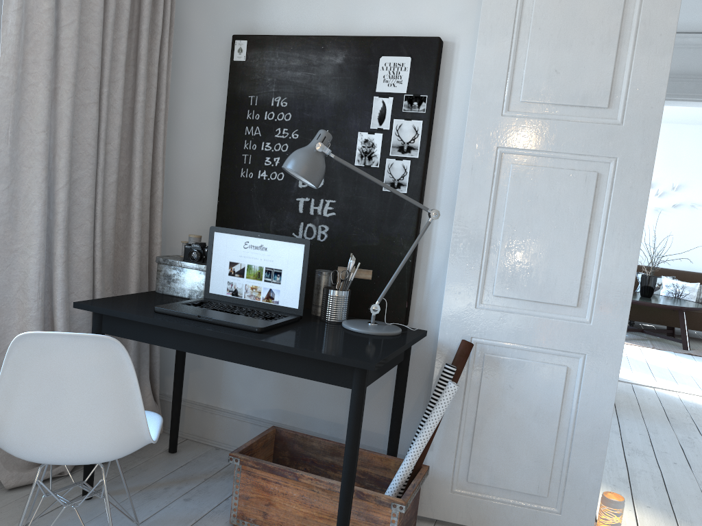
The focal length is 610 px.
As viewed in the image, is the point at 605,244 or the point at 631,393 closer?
the point at 605,244

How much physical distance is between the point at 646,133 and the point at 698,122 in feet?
23.3

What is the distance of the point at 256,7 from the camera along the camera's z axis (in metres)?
2.72

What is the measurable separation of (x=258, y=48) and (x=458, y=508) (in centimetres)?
210

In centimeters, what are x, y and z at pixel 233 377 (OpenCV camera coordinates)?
(-56, 49, 289)

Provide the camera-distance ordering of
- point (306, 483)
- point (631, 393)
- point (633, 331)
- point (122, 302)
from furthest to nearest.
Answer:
point (633, 331)
point (631, 393)
point (122, 302)
point (306, 483)

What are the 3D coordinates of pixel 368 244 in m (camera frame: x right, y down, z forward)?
(0.07, -0.12, 2.54)

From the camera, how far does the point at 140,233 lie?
2.65 metres

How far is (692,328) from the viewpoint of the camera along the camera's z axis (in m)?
7.55

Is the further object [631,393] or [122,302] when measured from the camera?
[631,393]

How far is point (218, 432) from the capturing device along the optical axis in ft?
9.59

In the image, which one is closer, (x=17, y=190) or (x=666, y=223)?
(x=17, y=190)

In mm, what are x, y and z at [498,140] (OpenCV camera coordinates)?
(543, -493, 2233)

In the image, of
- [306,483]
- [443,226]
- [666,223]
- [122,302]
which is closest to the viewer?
[306,483]

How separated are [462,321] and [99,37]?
178 centimetres

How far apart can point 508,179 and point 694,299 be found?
6860mm

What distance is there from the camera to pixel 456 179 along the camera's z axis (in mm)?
2455

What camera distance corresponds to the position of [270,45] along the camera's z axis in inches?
104

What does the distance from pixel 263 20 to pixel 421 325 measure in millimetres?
1524

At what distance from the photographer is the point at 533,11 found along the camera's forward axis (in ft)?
7.12

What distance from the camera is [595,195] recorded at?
2190 mm

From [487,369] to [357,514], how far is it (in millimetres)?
720

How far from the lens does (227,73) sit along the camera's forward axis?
279cm
